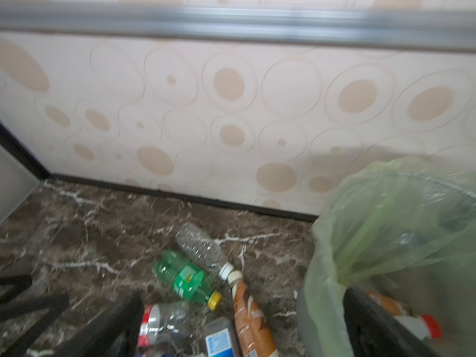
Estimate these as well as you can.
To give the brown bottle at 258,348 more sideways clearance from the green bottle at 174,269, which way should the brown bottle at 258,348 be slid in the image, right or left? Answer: Right
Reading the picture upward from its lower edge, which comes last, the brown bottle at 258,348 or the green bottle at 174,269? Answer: The green bottle
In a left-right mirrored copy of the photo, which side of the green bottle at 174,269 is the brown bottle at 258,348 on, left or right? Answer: Left
